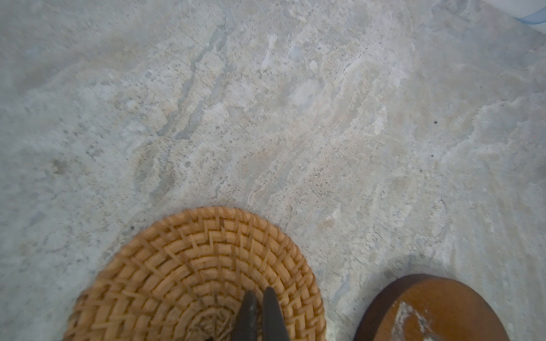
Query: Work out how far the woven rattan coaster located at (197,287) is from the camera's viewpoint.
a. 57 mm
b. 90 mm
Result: b. 90 mm
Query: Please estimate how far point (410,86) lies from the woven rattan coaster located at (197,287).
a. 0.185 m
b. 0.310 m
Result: a. 0.185 m
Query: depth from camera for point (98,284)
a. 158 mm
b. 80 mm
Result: b. 80 mm
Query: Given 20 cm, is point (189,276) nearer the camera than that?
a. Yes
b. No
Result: a. Yes
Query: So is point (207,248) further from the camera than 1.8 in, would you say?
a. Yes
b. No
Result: a. Yes
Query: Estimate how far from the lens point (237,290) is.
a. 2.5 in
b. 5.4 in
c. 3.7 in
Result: c. 3.7 in
